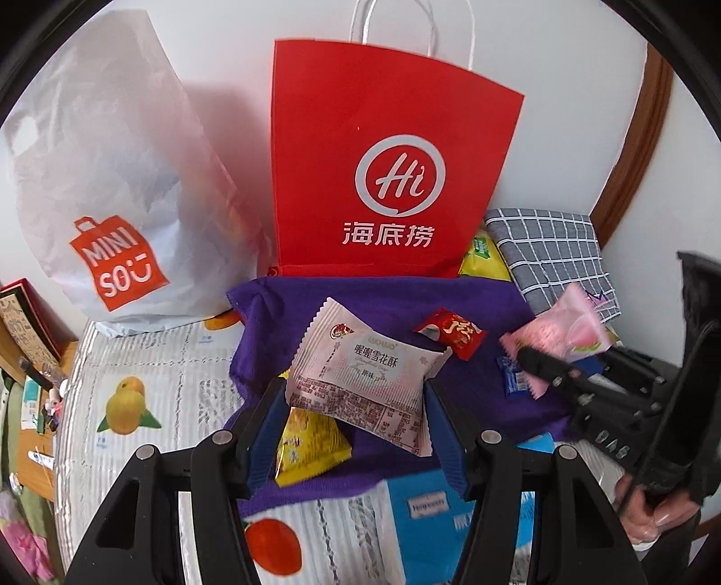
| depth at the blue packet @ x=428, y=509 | 5.5 in |
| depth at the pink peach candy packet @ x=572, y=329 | 5.6 in |
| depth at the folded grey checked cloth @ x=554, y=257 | 14.9 in |
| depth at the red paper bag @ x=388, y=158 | 8.2 in |
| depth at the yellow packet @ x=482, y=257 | 13.9 in |
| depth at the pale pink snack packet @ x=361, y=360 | 4.5 in |
